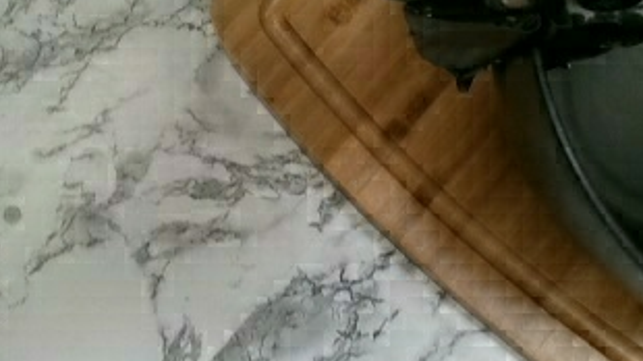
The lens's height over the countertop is 23.7 centimeters.
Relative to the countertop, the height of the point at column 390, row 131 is 1.8 centimeters.
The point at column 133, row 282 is 0.0 centimeters above the countertop.
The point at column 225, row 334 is 0.0 centimeters above the countertop.
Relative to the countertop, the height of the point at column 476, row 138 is 1.8 centimeters.
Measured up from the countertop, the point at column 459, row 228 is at 1.7 centimeters.
